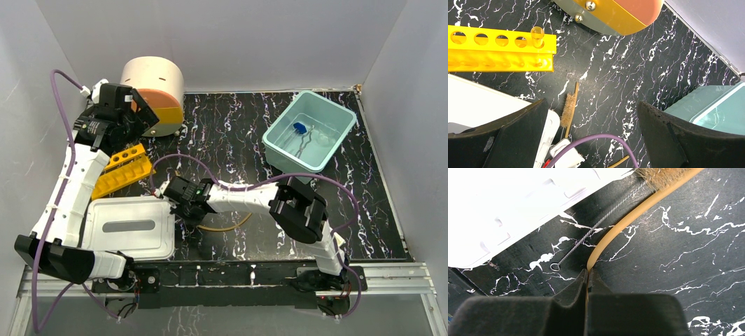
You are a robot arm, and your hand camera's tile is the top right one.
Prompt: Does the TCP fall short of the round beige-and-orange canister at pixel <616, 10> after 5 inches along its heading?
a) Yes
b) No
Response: a

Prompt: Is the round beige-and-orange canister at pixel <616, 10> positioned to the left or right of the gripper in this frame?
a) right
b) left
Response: a

